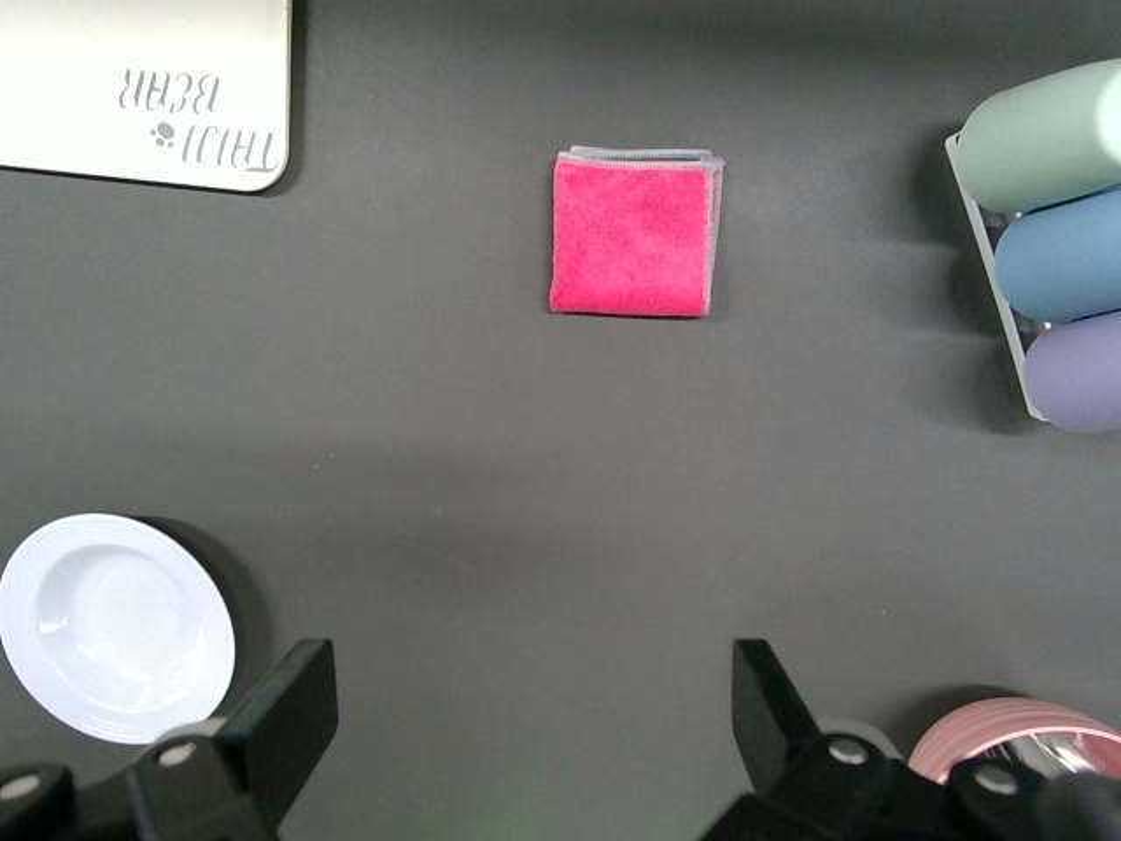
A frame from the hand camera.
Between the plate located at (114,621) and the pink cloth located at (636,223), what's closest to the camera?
pink cloth
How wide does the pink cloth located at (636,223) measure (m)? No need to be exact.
0.12
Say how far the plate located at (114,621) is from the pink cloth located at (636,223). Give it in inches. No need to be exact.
23
